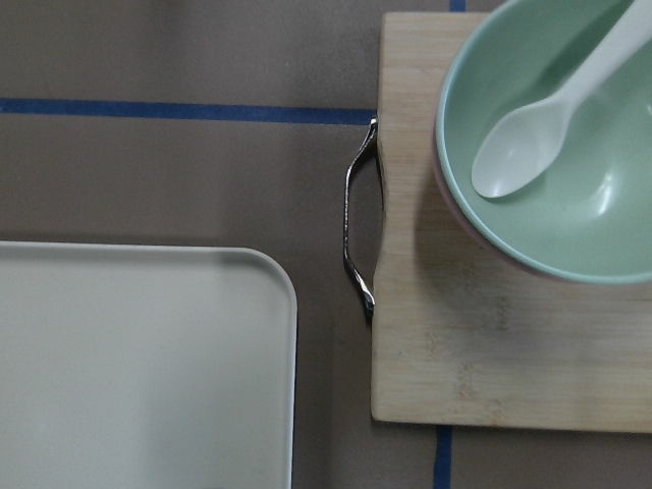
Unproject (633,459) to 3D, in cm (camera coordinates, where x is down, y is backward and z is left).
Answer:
(12.3, -26.5, -17.3)

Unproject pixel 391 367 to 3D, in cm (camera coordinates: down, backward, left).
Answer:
(7.0, -26.6, -3.6)

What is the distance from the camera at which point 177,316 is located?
0.926 feet

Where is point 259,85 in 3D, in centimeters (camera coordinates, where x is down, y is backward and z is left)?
(-9.7, -29.1, 4.2)

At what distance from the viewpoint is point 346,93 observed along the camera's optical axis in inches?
11.32

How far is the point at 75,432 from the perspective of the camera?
280mm

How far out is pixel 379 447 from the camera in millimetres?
272

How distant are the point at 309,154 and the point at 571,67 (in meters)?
0.147

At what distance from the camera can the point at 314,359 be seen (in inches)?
10.91

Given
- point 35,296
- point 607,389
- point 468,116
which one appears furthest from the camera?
point 35,296

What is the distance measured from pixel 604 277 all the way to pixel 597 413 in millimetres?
112

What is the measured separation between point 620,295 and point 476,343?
87 mm

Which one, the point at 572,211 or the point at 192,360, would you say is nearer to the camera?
the point at 572,211

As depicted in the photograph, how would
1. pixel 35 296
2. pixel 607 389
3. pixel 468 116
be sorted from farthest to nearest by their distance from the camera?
1. pixel 35 296
2. pixel 607 389
3. pixel 468 116

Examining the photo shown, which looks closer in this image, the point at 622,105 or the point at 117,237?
the point at 622,105

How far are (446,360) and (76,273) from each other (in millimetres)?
226

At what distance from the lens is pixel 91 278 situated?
286mm

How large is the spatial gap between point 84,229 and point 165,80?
10.5 cm

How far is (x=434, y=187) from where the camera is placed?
27.1cm

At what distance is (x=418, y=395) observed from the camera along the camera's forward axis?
265 millimetres

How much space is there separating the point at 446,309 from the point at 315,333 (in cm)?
7.7

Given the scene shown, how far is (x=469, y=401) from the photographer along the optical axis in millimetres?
264

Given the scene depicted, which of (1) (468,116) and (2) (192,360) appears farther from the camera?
(2) (192,360)
